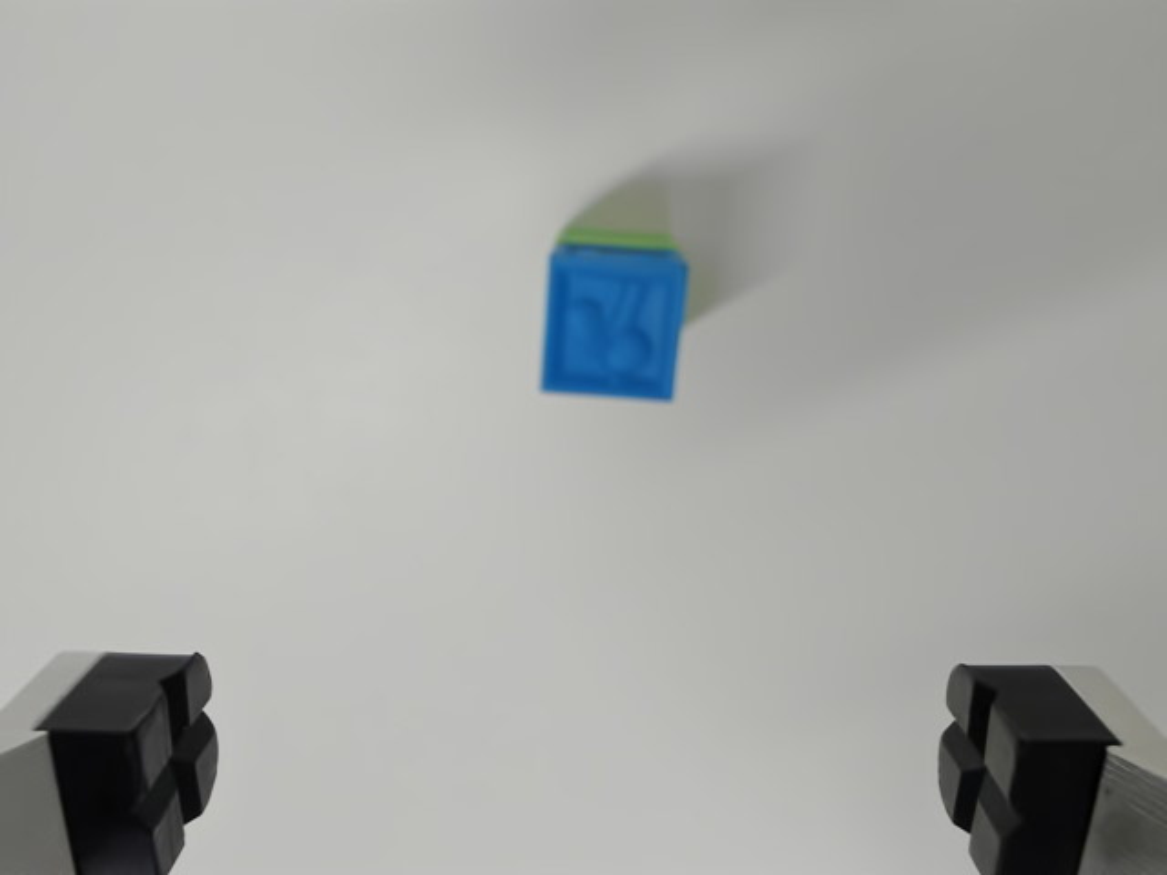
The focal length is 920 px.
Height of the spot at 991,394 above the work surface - 0.0 cm
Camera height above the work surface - 45.8 cm
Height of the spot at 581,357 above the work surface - 10.3 cm
